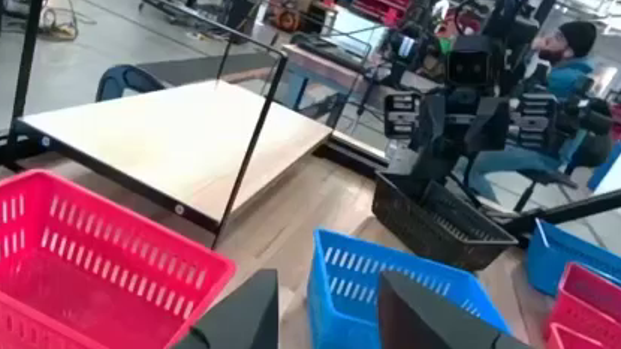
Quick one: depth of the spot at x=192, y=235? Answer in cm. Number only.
38.7
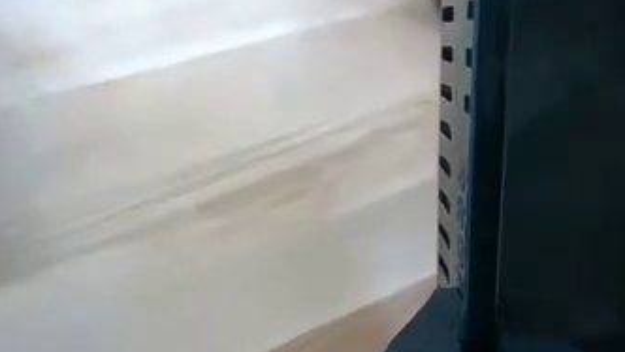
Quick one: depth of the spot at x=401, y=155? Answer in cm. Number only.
30.5
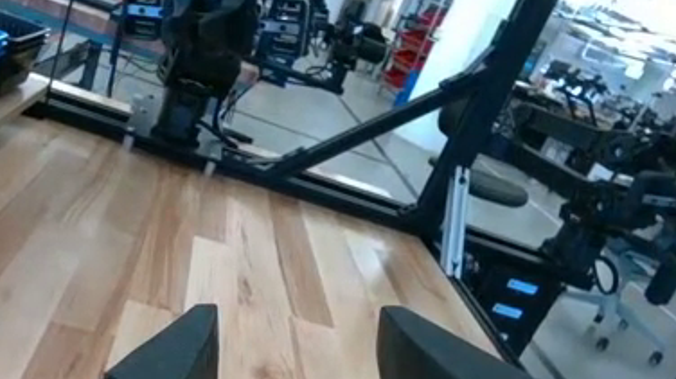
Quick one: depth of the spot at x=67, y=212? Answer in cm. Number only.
49.7
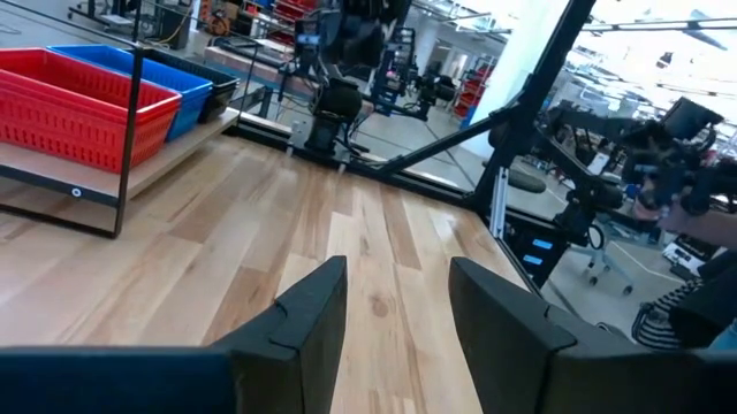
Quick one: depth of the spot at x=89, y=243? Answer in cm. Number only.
34.3
